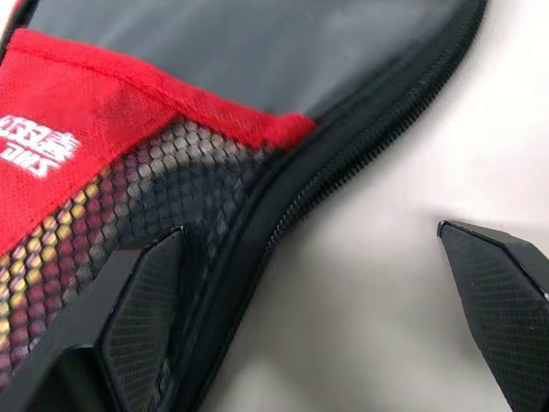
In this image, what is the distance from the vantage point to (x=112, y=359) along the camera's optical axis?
0.061 meters

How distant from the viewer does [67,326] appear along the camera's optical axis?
2.39 inches

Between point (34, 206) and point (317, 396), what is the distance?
94 mm

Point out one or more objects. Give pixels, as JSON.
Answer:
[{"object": "mesh pocket", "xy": [84, 233]}]

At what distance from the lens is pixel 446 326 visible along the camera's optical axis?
97 mm

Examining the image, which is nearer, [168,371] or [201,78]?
[168,371]

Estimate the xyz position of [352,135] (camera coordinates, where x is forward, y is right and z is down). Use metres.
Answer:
(0.107, 0.022, -0.020)

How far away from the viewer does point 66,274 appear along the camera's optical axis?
0.331 feet

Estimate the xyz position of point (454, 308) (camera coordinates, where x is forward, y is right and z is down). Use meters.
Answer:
(0.098, 0.046, 0.026)

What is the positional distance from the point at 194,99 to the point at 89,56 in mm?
50

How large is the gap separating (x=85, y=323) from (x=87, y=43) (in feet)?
0.394

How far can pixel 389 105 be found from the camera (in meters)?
0.110

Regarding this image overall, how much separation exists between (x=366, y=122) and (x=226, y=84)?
1.76 inches

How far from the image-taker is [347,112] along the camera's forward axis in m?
0.106

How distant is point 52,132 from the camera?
12.1 cm

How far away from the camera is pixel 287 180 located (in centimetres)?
10.4
